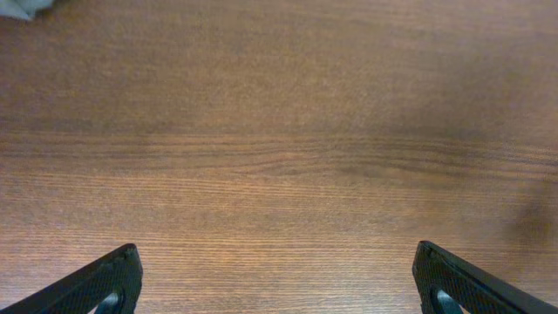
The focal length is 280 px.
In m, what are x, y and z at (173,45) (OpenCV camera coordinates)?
(-0.105, -0.109, 0.274)

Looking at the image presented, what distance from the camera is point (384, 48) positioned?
30.4 centimetres

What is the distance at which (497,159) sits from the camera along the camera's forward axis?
0.945 ft

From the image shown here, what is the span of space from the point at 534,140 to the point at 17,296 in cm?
49.1

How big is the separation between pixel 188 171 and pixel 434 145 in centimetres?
23.9

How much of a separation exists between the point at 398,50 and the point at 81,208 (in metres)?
0.34

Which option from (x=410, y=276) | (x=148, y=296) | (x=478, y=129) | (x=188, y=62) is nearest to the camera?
(x=148, y=296)

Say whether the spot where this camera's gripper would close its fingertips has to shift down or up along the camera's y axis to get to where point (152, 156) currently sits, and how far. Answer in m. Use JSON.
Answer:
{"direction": "up", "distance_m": 0.035}

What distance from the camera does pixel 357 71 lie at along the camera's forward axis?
11.52 inches

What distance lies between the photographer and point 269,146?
0.26 metres

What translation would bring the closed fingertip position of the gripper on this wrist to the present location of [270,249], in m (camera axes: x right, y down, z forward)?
(-0.007, 0.044, 0.144)

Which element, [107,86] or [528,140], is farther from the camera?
[528,140]

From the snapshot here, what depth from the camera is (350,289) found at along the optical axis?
24.0 cm

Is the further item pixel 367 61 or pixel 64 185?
pixel 367 61

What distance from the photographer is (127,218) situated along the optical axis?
23.1 cm

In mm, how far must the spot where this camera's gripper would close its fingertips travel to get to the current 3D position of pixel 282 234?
152

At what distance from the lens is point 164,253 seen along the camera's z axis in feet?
0.75

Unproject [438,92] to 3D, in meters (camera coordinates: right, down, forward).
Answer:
(0.168, -0.070, 0.299)

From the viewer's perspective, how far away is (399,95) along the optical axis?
292mm

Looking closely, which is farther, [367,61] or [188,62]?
[367,61]

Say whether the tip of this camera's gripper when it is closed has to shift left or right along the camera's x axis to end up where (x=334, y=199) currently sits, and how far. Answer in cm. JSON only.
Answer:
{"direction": "right", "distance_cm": 4.9}

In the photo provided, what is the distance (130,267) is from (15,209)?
211mm

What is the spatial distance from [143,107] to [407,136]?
0.25 meters

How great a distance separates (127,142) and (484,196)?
13.35 inches

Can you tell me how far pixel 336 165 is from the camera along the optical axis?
265mm

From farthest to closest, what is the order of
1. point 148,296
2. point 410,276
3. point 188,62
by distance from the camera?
1. point 188,62
2. point 410,276
3. point 148,296

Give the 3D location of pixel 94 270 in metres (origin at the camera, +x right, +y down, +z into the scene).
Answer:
(-0.048, 0.029, 0.073)
